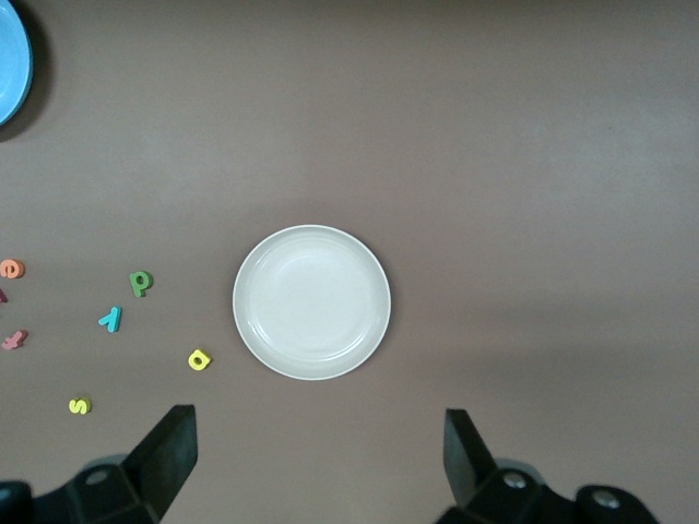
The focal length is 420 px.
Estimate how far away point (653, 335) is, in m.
0.542
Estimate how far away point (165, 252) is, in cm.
55.5
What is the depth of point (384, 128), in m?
0.529
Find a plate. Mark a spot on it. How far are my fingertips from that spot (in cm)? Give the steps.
Where the fingertips would meet: at (324, 417), depth: about 16.4 cm
Plate: at (311, 294), depth: about 54.8 cm
Forward = object depth - fingertip depth = 54.8 - 16.4 = 38.4 cm
Right of the fingertips: about -4.1 cm
Down from the fingertips: about -2.0 cm
Distance = sqrt(forward^2 + right^2 + down^2) = sqrt(38.4^2 + (-4.1)^2 + (-2.0)^2) = 38.7 cm
